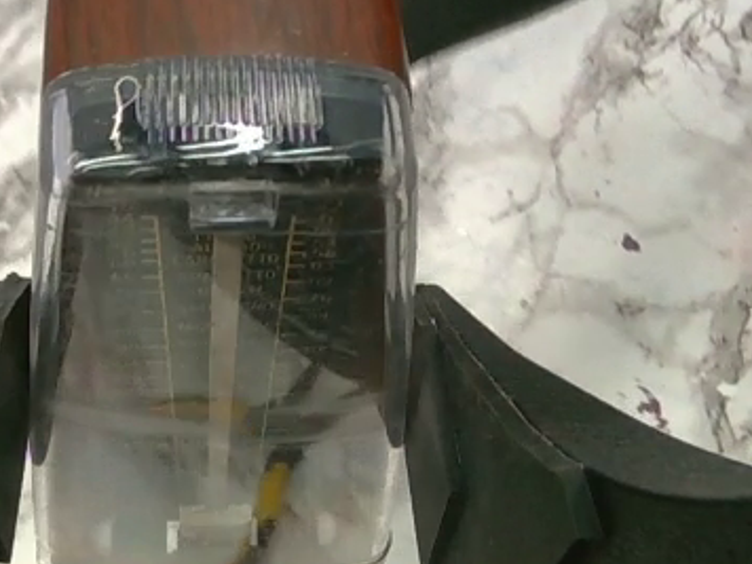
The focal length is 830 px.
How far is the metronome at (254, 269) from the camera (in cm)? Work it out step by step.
Actual span ≈ 5.3 cm
Edges: (34, 260), (412, 276)
Span in pixels = sqrt((412 - 34)^2 + (276 - 260)^2) = 378 px
Distance = focal length * actual span / span in pixels = 830 * 5.3 / 378 = 11.6 cm
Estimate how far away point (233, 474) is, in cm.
11.5
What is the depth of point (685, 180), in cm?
40.7
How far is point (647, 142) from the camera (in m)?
0.420
